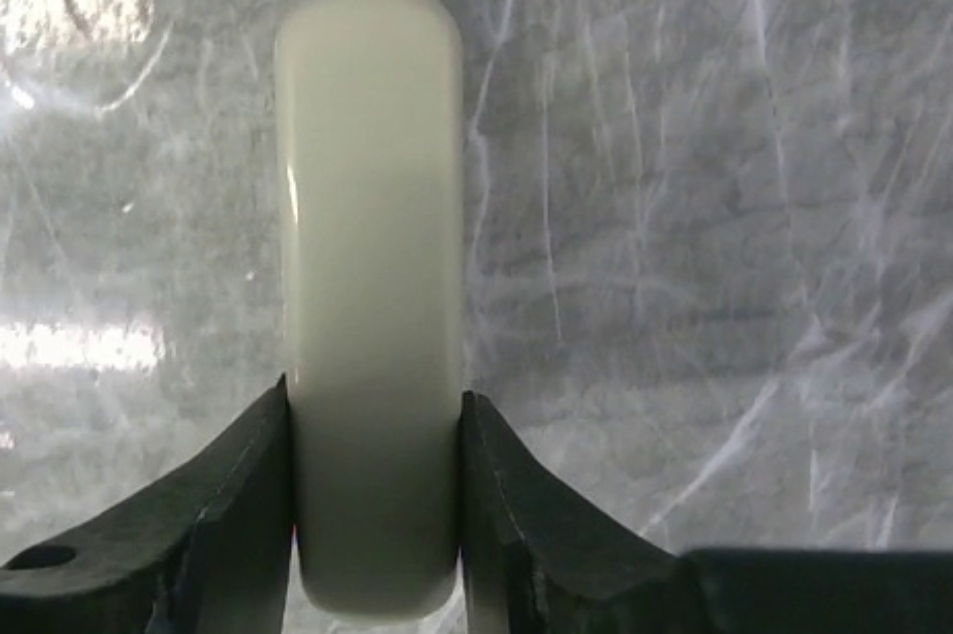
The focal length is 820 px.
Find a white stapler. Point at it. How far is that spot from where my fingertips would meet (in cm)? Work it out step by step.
Where the fingertips would meet: at (376, 411), depth ≈ 14.9 cm
White stapler: at (373, 337), depth ≈ 12.7 cm
Ahead = object depth − fingertip depth = 12.7 − 14.9 = -2.2 cm
Right of the fingertips ≈ 0.0 cm
Down from the fingertips ≈ -1.4 cm
Distance = √(ahead² + right² + down²) = √((-2.2)² + 0.0² + (-1.4)²) = 2.6 cm
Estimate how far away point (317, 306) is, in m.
0.13
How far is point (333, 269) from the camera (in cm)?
12.5
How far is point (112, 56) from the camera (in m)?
0.15
